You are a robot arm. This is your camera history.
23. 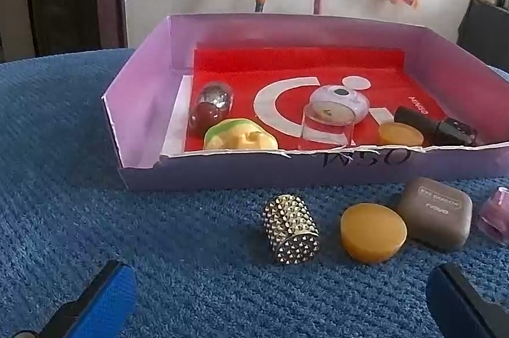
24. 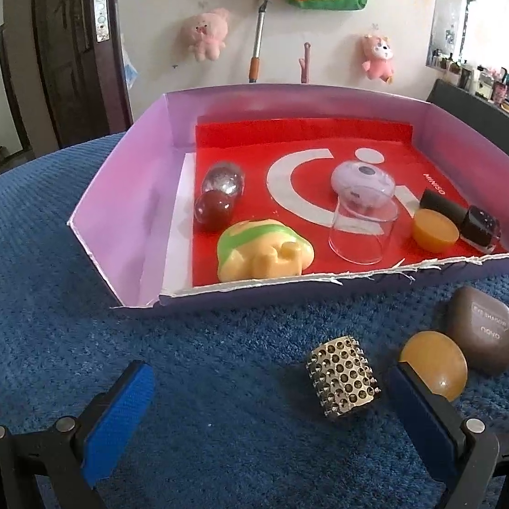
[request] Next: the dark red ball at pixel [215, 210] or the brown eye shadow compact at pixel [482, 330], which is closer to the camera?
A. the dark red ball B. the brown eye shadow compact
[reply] B. the brown eye shadow compact
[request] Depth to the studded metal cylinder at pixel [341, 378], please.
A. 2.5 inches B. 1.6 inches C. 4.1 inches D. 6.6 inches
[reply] C. 4.1 inches
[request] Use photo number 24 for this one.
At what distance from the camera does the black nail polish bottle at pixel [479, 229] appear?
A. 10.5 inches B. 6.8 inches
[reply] B. 6.8 inches
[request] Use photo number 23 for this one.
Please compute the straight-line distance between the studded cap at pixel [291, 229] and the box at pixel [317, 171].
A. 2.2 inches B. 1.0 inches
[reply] A. 2.2 inches
